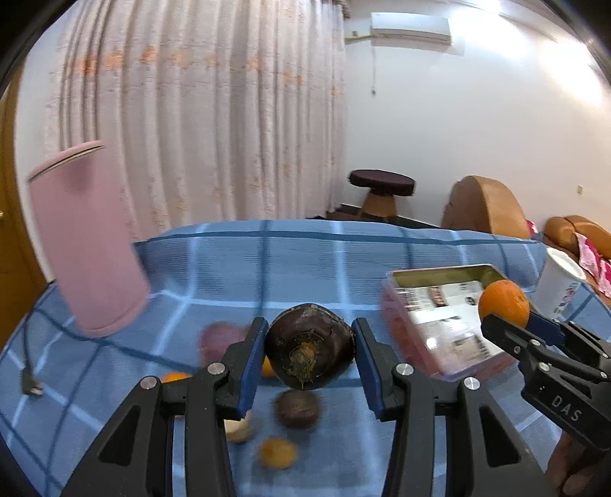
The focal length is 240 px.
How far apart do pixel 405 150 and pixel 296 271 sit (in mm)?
2388

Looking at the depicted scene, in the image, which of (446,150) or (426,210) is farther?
(426,210)

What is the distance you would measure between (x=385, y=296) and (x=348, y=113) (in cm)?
251.6

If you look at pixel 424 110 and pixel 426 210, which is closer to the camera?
pixel 424 110

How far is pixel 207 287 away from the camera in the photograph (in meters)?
0.303

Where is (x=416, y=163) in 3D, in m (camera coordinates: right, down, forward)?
(1.143, -1.050, 2.121)

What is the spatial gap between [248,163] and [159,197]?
0.569m

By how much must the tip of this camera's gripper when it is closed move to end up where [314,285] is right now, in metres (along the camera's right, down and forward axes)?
(0.009, -0.006, 0.177)

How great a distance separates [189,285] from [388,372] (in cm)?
30.6

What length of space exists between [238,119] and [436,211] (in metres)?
2.169

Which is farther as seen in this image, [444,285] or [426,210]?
[426,210]

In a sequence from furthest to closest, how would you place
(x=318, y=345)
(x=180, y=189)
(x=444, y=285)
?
(x=180, y=189)
(x=444, y=285)
(x=318, y=345)

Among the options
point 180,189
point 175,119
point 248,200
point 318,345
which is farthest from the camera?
point 248,200

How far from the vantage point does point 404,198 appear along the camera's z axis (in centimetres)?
237.2

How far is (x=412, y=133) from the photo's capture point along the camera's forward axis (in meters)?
1.980

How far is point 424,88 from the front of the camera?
1.648m

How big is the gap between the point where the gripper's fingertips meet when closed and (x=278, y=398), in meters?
0.084

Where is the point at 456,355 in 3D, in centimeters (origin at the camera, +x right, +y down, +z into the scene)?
(16.8, 10.3, 21.2)

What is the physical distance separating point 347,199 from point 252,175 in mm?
1587

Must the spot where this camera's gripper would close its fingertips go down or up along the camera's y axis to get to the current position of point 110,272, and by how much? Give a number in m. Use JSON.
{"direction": "up", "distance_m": 0.024}

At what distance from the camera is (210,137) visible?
94.9 centimetres

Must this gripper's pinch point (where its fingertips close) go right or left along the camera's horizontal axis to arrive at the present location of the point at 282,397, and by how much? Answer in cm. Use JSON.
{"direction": "left", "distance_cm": 1.9}

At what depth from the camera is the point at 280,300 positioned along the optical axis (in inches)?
11.42

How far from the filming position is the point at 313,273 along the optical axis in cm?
31.5

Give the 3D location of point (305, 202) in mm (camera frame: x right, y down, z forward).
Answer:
(-19, -537, 2013)

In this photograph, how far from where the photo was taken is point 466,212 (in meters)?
1.322

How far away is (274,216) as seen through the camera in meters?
1.589
